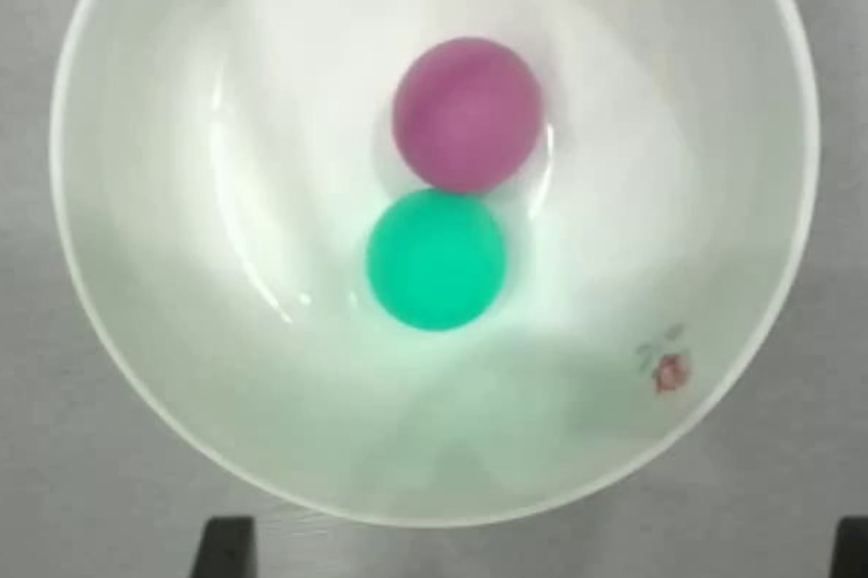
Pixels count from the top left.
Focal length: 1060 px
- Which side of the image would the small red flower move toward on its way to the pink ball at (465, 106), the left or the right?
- left
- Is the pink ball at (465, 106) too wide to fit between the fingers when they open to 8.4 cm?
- no
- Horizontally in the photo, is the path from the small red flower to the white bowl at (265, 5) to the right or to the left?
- left
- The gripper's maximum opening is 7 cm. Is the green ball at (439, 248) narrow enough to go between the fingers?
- yes
